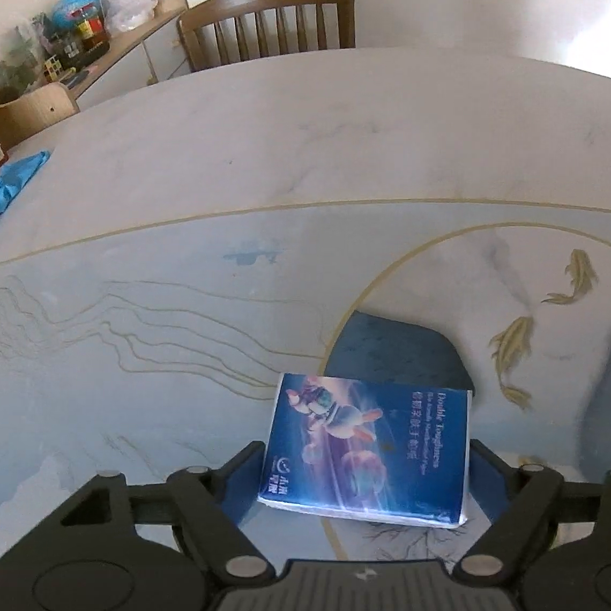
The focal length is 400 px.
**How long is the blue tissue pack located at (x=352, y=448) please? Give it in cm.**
My estimate is 7.0 cm.

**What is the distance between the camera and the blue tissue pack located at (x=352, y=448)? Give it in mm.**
Looks like 135 mm.

